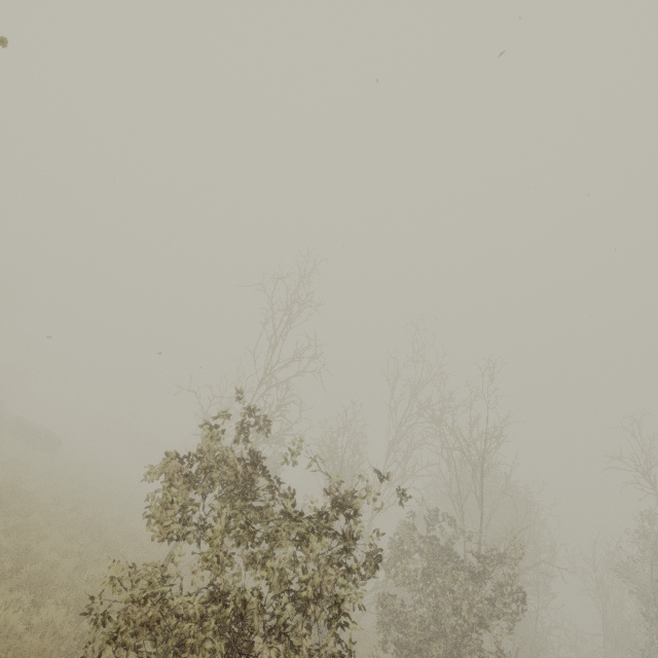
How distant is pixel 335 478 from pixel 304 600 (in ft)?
5.92

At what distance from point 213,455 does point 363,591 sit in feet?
9.59

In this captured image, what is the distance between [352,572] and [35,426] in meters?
33.9

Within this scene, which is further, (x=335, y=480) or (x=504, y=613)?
(x=504, y=613)

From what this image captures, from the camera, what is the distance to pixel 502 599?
9.37 metres

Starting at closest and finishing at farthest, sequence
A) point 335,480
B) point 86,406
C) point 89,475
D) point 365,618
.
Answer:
1. point 335,480
2. point 365,618
3. point 89,475
4. point 86,406

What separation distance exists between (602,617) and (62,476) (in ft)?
103

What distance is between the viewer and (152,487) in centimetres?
3409

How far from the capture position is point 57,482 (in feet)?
56.1

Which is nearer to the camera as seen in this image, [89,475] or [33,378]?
[89,475]

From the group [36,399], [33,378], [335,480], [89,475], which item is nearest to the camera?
[335,480]

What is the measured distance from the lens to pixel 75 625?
21.3ft

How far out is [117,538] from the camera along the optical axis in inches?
445

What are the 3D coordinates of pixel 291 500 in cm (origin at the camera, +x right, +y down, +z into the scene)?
(-63, 285, 548)

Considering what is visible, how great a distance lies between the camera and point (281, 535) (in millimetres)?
4484

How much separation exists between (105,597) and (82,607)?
1.03 meters

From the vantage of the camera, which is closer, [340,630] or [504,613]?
[504,613]

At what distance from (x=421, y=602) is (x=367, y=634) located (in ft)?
27.7

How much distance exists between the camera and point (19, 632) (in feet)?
17.8

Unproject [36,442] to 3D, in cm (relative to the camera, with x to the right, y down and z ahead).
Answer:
(-2092, 813, 2353)

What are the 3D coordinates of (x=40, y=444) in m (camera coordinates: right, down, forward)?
(-20.75, 8.32, 23.67)
